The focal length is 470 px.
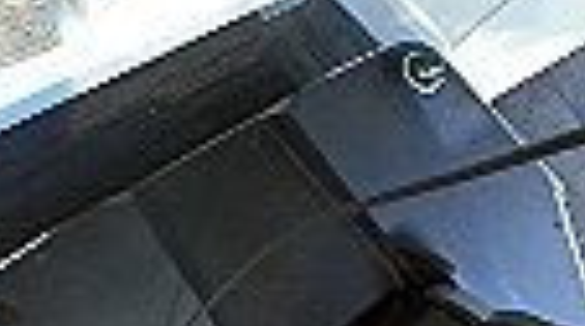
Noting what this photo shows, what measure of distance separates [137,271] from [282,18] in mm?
608

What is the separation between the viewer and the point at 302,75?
85.3 centimetres

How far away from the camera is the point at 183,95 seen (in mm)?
762

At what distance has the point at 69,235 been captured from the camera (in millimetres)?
406

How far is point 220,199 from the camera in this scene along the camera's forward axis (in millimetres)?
496

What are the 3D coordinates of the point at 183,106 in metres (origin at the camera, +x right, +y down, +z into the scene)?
(-0.177, -0.092, 0.757)

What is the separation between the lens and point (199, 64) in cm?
78.8

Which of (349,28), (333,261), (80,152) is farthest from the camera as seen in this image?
(349,28)

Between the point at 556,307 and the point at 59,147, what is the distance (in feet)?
2.20

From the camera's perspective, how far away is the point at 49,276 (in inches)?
15.24

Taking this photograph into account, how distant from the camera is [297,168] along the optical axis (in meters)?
0.53

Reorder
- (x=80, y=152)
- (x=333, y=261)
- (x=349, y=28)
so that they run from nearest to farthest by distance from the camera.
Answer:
(x=333, y=261), (x=80, y=152), (x=349, y=28)

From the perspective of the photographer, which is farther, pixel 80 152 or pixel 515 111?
pixel 515 111

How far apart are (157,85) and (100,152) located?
145 millimetres

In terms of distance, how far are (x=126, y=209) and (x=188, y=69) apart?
404 millimetres

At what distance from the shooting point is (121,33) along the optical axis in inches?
26.70

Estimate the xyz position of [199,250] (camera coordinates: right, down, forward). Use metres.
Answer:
(-0.094, 0.089, 0.464)

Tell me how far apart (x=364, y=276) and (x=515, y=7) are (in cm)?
43.0

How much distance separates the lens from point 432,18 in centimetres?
75.0

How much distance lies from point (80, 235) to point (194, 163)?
0.483 feet

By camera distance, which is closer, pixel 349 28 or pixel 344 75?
pixel 344 75

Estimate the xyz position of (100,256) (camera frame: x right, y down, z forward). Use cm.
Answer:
(-17.1, 8.3, 40.6)

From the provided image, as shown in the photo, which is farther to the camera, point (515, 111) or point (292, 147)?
point (515, 111)
